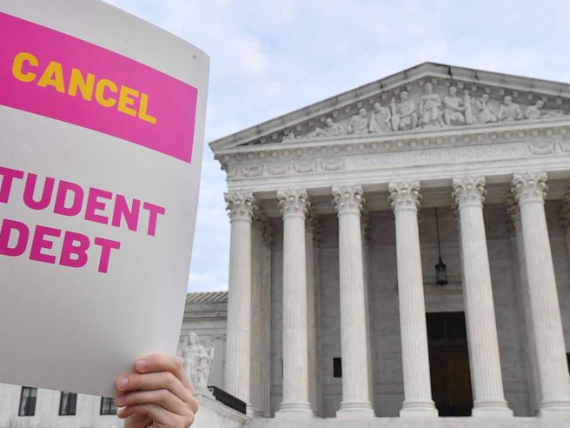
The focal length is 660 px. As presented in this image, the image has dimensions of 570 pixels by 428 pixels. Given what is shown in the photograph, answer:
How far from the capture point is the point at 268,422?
88.5 ft

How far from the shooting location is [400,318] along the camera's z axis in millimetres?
28539

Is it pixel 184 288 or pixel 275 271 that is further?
pixel 275 271

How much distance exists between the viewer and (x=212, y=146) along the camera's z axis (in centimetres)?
3166

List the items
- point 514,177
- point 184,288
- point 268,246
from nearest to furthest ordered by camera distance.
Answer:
point 184,288 → point 514,177 → point 268,246

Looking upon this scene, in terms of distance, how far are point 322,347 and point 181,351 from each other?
1127 cm

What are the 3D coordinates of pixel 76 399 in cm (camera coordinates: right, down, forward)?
(-1090, 968, 3374)

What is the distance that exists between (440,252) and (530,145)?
7961 mm

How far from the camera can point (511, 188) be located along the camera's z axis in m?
30.2

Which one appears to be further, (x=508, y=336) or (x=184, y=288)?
(x=508, y=336)

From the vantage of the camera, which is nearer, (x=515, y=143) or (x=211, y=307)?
(x=515, y=143)

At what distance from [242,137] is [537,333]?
615 inches

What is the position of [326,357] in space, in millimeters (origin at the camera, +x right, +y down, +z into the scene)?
(2121, 7412, 33965)

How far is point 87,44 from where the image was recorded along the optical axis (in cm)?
268

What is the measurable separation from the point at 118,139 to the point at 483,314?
26.9 m

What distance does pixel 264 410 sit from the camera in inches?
1252

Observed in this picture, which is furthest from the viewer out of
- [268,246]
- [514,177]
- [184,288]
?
[268,246]

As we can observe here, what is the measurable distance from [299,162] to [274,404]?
12.0 meters

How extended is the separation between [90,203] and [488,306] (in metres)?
27.2

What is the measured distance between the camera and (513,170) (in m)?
29.4

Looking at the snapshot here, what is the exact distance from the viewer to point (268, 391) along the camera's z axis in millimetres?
32336

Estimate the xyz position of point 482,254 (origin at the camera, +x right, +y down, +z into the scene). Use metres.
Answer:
(8.48, 1.74, 28.71)

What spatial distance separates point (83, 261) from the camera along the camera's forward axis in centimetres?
243
